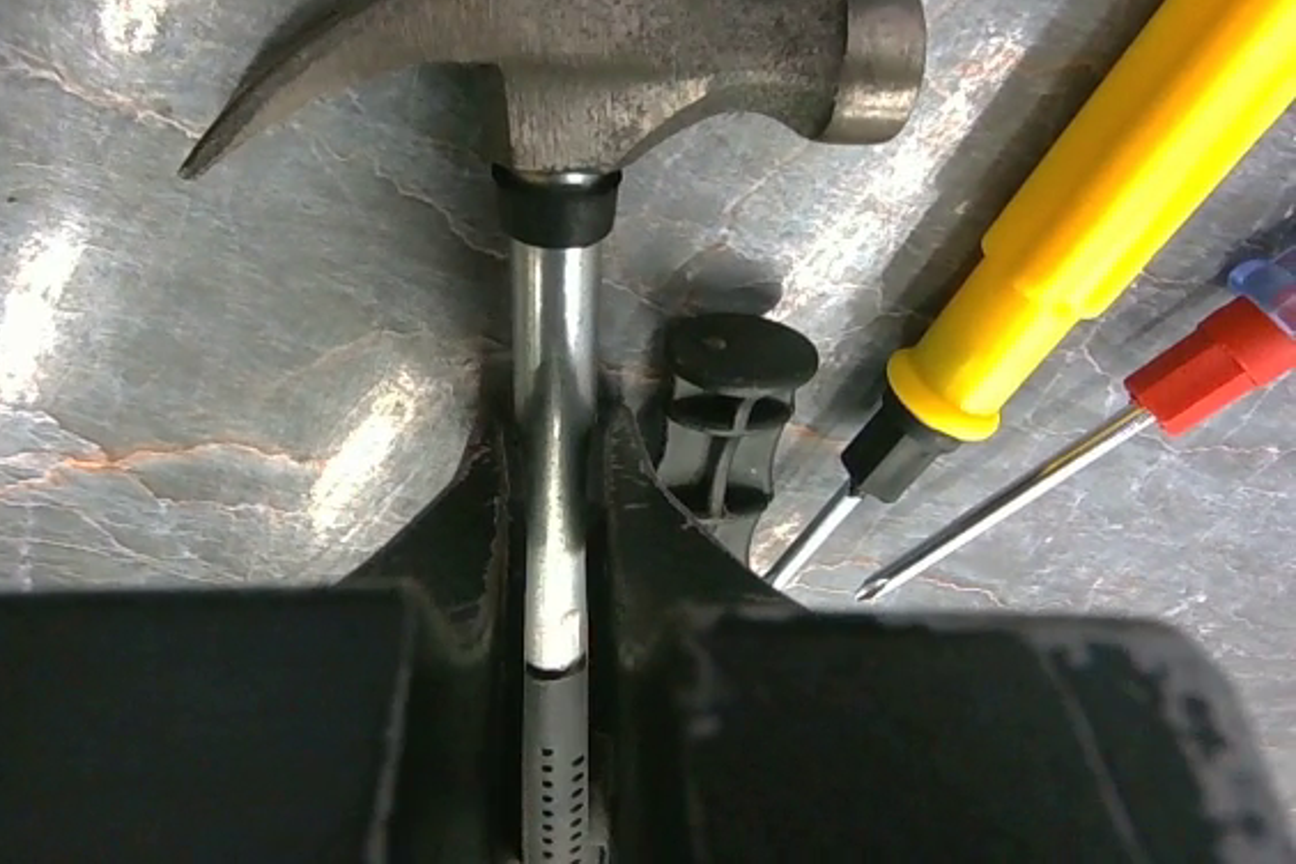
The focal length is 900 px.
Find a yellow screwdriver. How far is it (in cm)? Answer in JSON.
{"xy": [1200, 83], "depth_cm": 10.8}
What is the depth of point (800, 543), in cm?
16.6
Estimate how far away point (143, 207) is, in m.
0.119
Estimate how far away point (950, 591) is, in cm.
19.8
